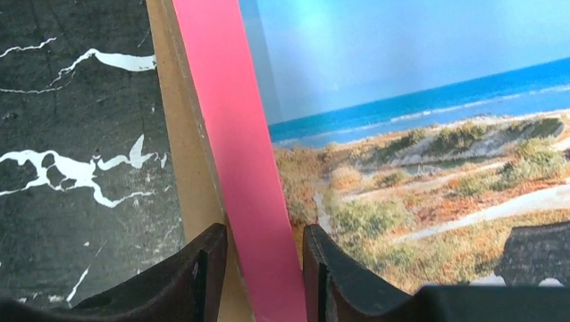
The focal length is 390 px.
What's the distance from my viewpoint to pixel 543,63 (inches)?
6.2 in
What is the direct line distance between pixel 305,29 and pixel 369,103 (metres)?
0.038 m
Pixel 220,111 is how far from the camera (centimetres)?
13.6 cm
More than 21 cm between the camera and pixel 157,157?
No
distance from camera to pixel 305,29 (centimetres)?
15.2 cm
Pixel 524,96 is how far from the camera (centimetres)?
15.8 cm
